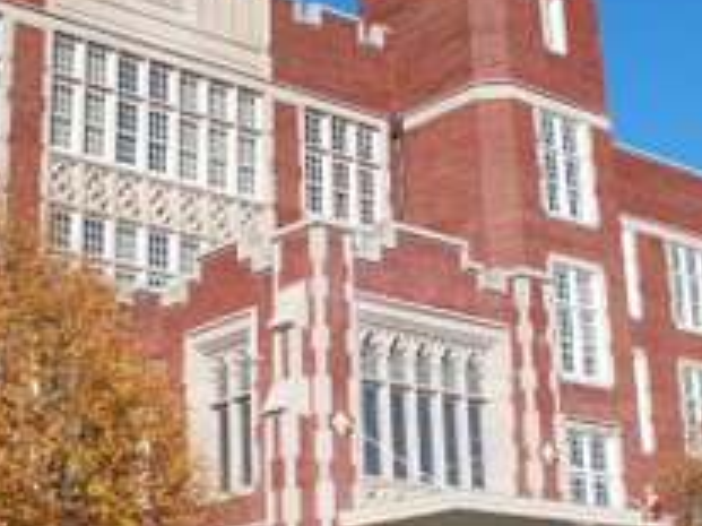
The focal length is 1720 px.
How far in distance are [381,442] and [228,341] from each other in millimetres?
3472

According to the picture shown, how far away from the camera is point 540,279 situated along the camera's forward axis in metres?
31.0

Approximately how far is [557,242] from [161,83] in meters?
9.22

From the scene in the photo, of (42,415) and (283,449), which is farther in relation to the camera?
(283,449)

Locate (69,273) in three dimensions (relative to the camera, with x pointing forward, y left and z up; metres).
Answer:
(24.27, 3.99, -0.14)

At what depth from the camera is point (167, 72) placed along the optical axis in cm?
3637

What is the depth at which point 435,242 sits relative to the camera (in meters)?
29.5

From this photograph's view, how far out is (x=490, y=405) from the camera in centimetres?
2922

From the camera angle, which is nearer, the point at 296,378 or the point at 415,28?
the point at 296,378

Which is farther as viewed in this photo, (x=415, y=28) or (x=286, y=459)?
(x=415, y=28)

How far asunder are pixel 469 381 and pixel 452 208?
9.43 meters

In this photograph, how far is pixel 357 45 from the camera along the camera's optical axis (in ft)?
134

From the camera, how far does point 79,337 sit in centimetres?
2221

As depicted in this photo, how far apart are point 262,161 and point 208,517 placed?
13.8 metres

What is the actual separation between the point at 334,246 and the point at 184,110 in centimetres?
1008

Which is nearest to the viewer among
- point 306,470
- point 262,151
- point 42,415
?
point 42,415

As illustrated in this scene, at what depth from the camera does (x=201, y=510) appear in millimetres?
22686

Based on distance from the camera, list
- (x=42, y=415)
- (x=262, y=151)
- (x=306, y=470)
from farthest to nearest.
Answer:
(x=262, y=151)
(x=306, y=470)
(x=42, y=415)

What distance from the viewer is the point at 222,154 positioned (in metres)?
37.0

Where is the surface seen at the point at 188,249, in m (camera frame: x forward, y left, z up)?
(35.33, 3.36, 0.28)

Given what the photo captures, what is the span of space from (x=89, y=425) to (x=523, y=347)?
10.5m

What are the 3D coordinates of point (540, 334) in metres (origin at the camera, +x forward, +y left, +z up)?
(30.41, -3.36, -1.26)

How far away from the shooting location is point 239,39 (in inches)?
1496
